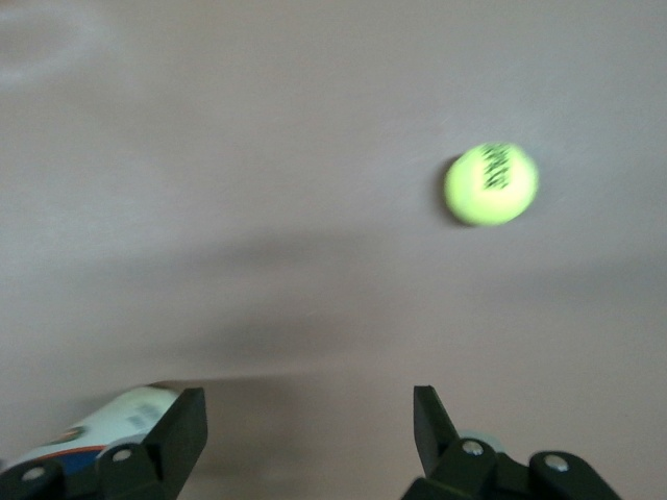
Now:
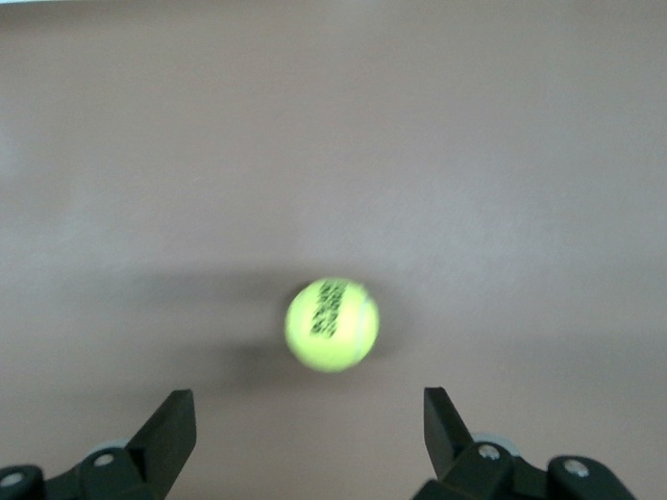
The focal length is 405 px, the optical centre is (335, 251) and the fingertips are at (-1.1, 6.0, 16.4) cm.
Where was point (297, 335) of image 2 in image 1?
[467, 194]
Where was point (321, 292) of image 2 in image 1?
[484, 152]
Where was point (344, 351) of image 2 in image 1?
[514, 201]
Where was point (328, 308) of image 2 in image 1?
[497, 164]
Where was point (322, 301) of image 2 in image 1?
[490, 159]
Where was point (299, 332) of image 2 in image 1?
[471, 190]
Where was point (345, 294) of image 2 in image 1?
[510, 150]
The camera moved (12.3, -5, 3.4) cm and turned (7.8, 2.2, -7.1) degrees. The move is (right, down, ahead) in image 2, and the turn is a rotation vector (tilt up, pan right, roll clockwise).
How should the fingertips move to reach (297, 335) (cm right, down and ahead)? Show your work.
Same point in image 1: (467, 194)
Lens distortion: small
Corrected for the turn = (467, 194) rotated by (-7.8, -2.2, 7.1) degrees = (452, 265)
Disparity in x = 452 − 297 = 155 px
Pixels from centre = 452 − 335 = 117 px
Depth = (focal length × move right − pixels from centre × move ahead) ÷ disparity = (405 × 12.3 − 117 × 3.4) ÷ 155 = (4981.5 − 397.8) ÷ 155 = 4583.7 ÷ 155 = 29.6 cm
Right of the camera = (x − centre x) × depth ÷ focal length = (297 − 335) × 29.6 ÷ 405 = -2.8 cm
Down from the camera = (y − centre y) × depth ÷ focal length = (335 − 251) × 29.6 ÷ 405 = 6.1 cm
From the fingertips = (right, down, depth) − fingertips = (-2.8, 6.1, 29.6) − (-1.1, 6.0, 16.4) = (-1.7, 0.1, 13.2) cm
Would closing now pinch that exact spot? no
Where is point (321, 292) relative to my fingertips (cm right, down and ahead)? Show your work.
Same point in image 1: (484, 152)
Lens distortion: small
Corrected for the turn = (484, 152) rotated by (-7.8, -2.2, 7.1) degrees = (471, 227)
Disparity in x = 471 − 321 = 150 px
Pixels from centre = 471 − 335 = 136 px
Depth = (focal length × move right − pixels from centre × move ahead) ÷ disparity = (405 × 12.3 − 136 × 3.4) ÷ 150 = (4981.5 − 462.4) ÷ 150 = 4519.1 ÷ 150 = 30.1 cm
Right of the camera = (x − centre x) × depth ÷ focal length = (321 − 335) × 30.1 ÷ 405 = -1.0 cm
Down from the camera = (y − centre y) × depth ÷ focal length = (292 − 251) × 30.1 ÷ 405 = 3.0 cm
From the fingertips = (right, down, depth) − fingertips = (-1.0, 3.0, 30.1) − (-1.1, 6.0, 16.4) = (0.1, -3.0, 13.7) cm
Would closing now pinch that exact spot? no
